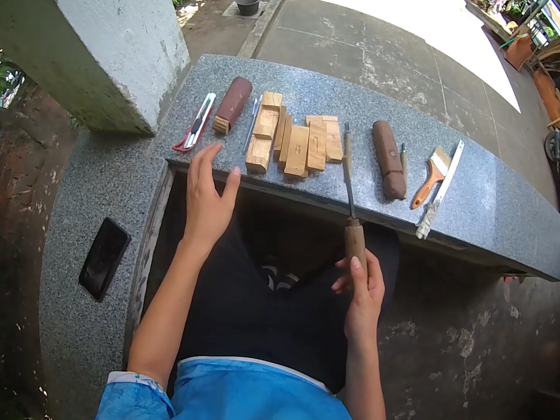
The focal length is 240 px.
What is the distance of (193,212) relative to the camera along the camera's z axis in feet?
1.126

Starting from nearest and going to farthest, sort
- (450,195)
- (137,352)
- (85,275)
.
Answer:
(137,352) → (85,275) → (450,195)

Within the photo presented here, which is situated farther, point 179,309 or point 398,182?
point 398,182

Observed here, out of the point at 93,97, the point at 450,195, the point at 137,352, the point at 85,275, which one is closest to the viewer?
the point at 137,352

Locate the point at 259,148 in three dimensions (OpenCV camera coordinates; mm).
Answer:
(-35, -109, 414)

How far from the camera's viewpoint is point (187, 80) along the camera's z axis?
1.538ft

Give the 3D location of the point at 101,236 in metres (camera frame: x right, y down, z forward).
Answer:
(-0.346, 0.049, 0.372)

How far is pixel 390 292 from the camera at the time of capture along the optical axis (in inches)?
40.27

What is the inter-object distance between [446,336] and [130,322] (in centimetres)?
150.4

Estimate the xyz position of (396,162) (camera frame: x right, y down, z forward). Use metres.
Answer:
(0.223, -0.093, 0.417)

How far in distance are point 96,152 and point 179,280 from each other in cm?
36.7

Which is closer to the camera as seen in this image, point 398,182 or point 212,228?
point 212,228

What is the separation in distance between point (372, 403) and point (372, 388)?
0.037 metres

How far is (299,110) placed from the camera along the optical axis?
1.534 feet

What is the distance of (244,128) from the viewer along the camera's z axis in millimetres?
447

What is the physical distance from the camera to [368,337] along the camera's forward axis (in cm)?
31.5

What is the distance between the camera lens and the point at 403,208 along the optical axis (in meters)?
0.438

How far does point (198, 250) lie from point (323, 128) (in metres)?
0.311

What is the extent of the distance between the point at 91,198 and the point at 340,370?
627mm

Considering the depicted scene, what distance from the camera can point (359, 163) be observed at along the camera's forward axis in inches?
17.77

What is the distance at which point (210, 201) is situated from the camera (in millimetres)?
345

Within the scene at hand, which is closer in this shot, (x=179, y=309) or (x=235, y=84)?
(x=179, y=309)

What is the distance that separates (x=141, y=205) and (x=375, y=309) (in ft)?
1.440
